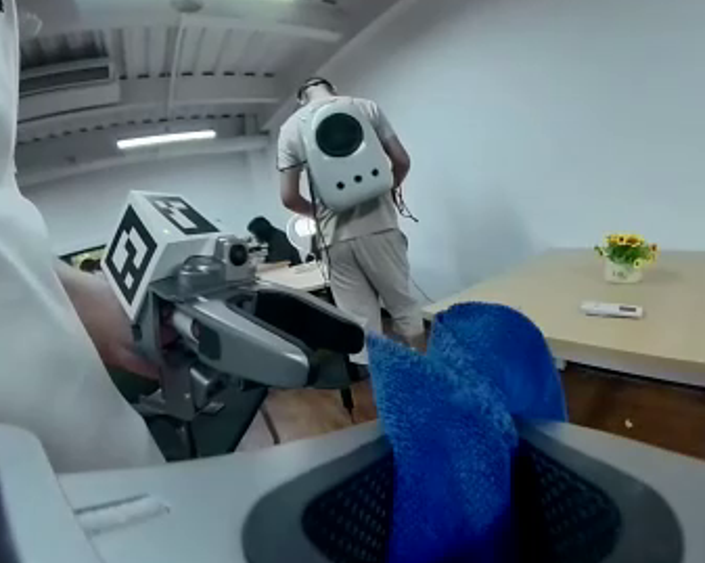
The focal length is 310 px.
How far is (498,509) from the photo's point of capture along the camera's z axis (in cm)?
8.1

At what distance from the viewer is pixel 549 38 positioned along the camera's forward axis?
1.201 m

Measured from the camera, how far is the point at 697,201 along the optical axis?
754mm

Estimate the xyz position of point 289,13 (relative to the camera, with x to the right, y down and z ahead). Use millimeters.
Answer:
(-855, -2669, 2817)

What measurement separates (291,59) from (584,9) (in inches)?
167.89

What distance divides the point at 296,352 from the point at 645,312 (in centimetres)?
79.8

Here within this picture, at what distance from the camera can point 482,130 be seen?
172.7cm

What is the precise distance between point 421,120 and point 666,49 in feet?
5.540

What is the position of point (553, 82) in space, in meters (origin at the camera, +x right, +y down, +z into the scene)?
(0.969, -1.073, 1.248)

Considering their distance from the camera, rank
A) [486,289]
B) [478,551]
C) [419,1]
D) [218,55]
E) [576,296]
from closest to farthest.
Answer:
[478,551], [576,296], [486,289], [419,1], [218,55]

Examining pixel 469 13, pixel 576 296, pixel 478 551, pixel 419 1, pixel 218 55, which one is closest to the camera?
pixel 478 551

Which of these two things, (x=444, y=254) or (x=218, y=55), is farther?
(x=218, y=55)

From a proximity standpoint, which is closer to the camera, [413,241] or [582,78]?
[582,78]

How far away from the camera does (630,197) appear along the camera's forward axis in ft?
3.355

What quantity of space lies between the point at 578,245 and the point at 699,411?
3.252 feet

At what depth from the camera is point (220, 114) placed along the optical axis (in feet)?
18.853

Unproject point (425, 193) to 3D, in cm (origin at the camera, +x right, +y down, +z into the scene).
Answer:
(51.7, -65.8, 227.6)

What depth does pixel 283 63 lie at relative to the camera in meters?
4.384

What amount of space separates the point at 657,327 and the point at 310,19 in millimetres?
3909

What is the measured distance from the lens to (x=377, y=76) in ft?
8.462

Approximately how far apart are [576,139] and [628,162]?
30.6 cm

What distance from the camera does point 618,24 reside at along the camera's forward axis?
0.859 meters

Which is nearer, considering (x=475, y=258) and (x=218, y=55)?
(x=475, y=258)
